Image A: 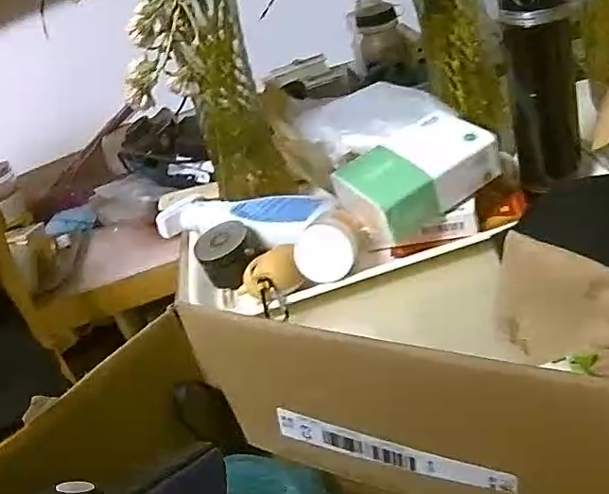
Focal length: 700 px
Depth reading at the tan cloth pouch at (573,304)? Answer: Around 18.1in.
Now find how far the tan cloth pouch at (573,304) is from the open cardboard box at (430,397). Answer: Around 8.6in.
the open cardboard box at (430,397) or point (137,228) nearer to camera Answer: The open cardboard box at (430,397).
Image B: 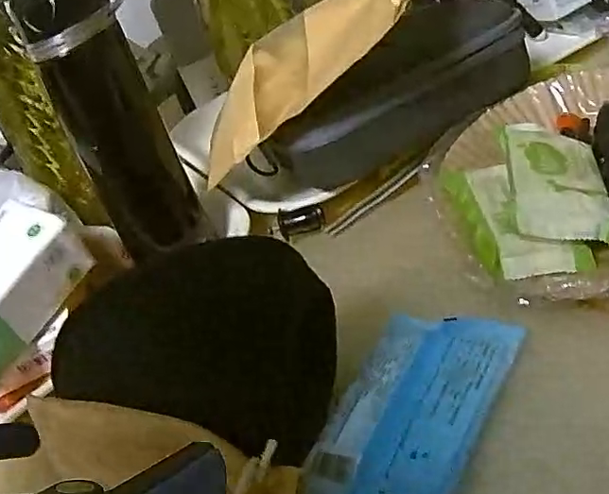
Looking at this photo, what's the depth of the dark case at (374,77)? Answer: Around 19.0in.
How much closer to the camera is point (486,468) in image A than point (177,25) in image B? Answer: 23.2in.
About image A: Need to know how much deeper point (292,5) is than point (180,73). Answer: Around 19.1in.
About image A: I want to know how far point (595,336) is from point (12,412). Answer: Around 22.1in.
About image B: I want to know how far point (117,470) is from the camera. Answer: Around 11.8in.
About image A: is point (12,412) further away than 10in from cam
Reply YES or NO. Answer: YES.
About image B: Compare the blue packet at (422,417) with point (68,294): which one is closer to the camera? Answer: The blue packet at (422,417).
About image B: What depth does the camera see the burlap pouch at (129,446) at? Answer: Around 11.5in.
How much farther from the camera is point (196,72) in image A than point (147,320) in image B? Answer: 17.0in.
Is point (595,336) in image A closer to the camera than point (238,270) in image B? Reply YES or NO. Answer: NO.
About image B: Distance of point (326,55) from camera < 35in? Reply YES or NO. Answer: YES.
